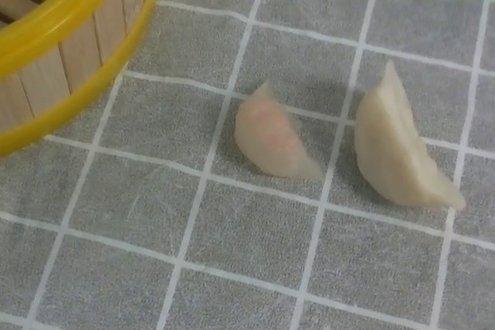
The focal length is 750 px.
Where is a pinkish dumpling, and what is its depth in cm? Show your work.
Pixel: (269, 143)
Opposite edges: (245, 101), (291, 177)
Apparent size = sqrt((291 - 245)^2 + (177 - 101)^2) = 89 px
Actual size: about 3.6 cm
Depth = focal length * actual size / apparent size = 750 * 3.6 / 89 = 30.3 cm
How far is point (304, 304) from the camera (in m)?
0.290
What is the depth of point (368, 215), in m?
0.303
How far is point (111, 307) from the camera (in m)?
0.292
